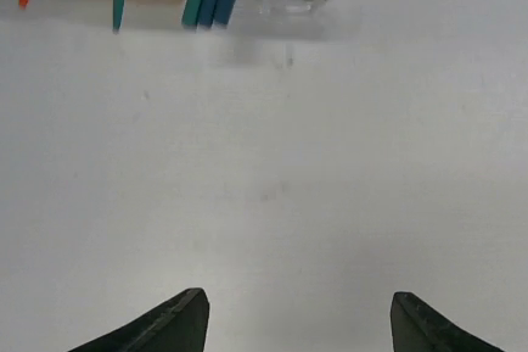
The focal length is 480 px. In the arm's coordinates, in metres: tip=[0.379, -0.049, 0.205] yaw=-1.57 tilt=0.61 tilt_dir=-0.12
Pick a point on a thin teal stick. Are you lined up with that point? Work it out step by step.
Thin teal stick: pixel (190, 16)
Where the gripper would land, going straight down: (286, 196)
Gap right in the picture ≈ -0.046 m
Gap up in the picture ≈ 0.101 m
Picture right, in the arm's axes = (cos(yaw), sin(yaw)) = (cos(-1.57), sin(-1.57)) = (0.001, -1.000)
Picture up, in the arm's axes = (-sin(yaw), cos(yaw)) = (1.000, 0.001)
Move = gap right × picture right + gap up × picture up = -0.046 × (0.001, -1.000) + 0.101 × (1.000, 0.001) = (0.101, 0.046) m
Target = tip + move = (0.379, -0.049) + (0.101, 0.046) = (0.480, -0.003) m
Length of the move = √(0.101² + 0.046²) = 0.111 m
Lined up (within 0.02 m)? 0.111 ≥ 0.02, so no
